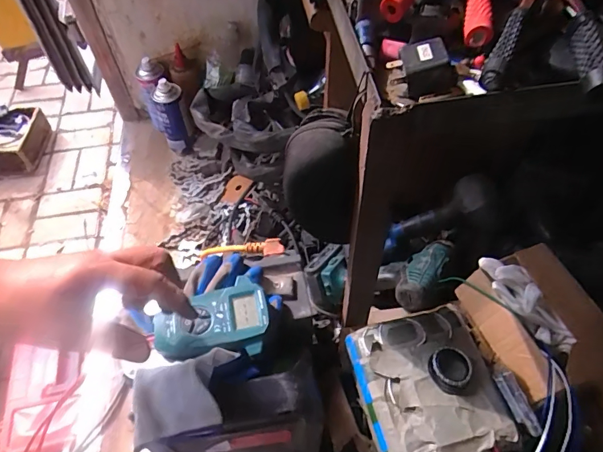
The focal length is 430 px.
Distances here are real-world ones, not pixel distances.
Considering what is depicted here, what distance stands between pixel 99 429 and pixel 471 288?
23.11 inches

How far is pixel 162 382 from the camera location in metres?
0.356

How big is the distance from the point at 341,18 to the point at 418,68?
9.0 cm

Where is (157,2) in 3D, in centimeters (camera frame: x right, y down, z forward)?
(-29.2, -45.2, 87.3)

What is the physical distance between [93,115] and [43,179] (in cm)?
32.2

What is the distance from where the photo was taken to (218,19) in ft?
2.928

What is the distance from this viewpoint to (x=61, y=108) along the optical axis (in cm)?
158.1

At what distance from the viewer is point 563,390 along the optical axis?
416 mm

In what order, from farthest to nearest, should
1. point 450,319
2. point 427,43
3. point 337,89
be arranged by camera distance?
1. point 337,89
2. point 450,319
3. point 427,43

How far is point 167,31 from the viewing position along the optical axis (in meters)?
0.934

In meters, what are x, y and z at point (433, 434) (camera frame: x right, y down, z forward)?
(0.123, 0.194, 0.404)

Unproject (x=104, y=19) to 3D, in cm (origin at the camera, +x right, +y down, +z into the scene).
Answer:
(-40.9, -42.9, 89.4)

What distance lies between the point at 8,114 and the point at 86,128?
23.3cm

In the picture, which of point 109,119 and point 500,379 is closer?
point 500,379

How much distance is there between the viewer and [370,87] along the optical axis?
29.7 centimetres

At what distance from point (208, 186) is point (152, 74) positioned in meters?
0.270

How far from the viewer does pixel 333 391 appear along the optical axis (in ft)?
1.664

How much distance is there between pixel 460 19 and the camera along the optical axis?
0.326 metres

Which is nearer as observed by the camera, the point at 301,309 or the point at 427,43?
the point at 427,43

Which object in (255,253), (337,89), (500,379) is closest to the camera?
(500,379)

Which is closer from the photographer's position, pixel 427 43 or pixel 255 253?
pixel 427 43

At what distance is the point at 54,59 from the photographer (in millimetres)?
1087

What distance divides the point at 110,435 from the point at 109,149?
1.022m
